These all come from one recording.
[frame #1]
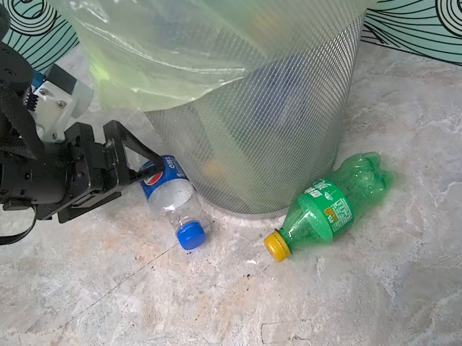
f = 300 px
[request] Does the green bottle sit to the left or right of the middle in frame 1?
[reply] right
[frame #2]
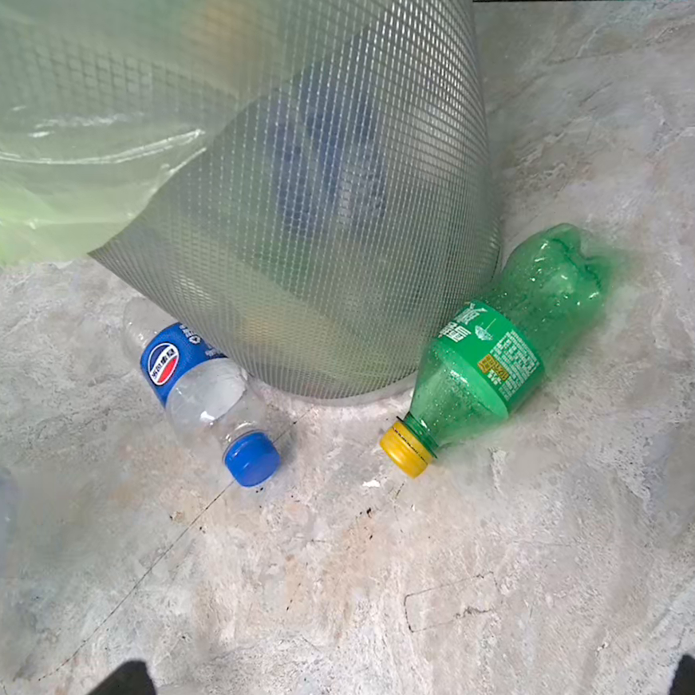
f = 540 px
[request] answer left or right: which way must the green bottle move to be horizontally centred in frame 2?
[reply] left
